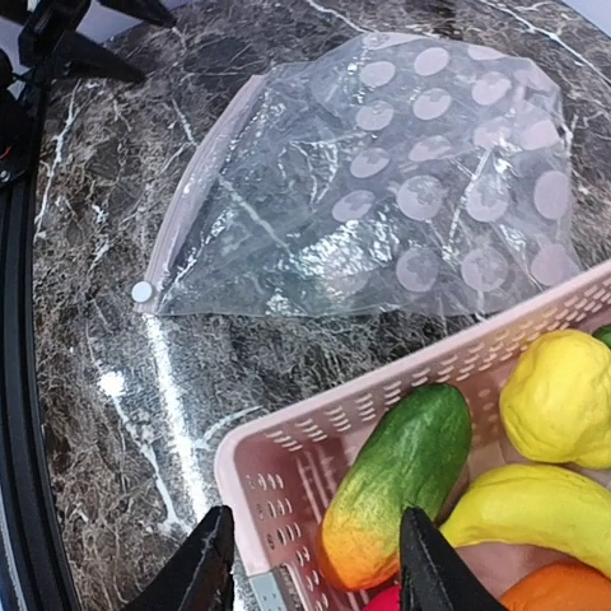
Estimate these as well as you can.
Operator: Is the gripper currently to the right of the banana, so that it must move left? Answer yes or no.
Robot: No.
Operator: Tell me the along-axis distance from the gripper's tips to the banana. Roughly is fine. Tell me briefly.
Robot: About 2 in along the axis.
